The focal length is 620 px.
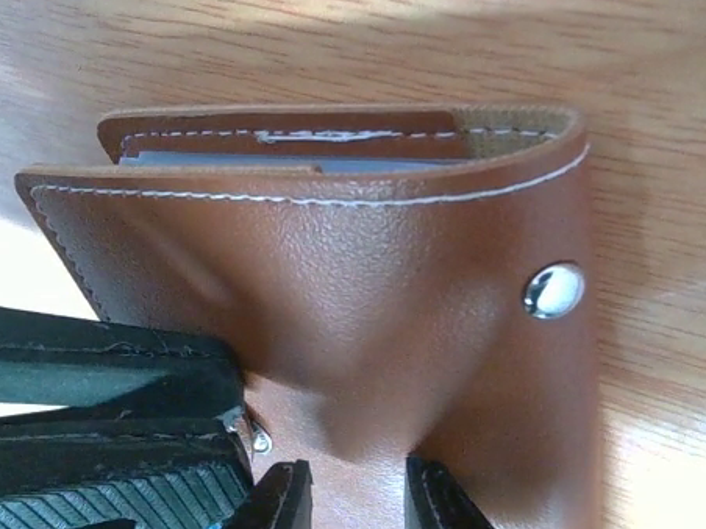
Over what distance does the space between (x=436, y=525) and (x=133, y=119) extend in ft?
0.223

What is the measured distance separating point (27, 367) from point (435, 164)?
0.058 meters

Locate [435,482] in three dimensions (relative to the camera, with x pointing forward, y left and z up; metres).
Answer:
(0.082, -0.011, -0.029)

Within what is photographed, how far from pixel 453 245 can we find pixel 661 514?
0.196ft

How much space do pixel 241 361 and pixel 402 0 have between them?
0.057 metres

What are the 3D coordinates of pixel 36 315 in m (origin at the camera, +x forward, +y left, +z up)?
(0.083, 0.043, -0.007)

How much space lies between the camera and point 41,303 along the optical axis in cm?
15.9

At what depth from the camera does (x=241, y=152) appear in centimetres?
8.2

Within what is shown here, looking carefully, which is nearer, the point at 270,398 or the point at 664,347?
the point at 664,347

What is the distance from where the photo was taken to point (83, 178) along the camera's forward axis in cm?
8.2

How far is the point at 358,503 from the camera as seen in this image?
0.351ft

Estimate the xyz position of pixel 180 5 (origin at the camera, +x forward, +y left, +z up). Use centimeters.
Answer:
(7.6, 2.1, 3.2)

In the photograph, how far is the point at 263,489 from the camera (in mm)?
80

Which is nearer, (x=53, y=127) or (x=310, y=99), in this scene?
(x=310, y=99)

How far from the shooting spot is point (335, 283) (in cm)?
7.2

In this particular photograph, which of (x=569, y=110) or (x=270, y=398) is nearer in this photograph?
(x=569, y=110)

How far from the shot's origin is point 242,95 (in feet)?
0.263

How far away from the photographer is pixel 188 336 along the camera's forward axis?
0.090m

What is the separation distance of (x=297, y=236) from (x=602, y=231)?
33 mm

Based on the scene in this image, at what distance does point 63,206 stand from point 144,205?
1.8 cm

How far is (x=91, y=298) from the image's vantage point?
4.14 inches
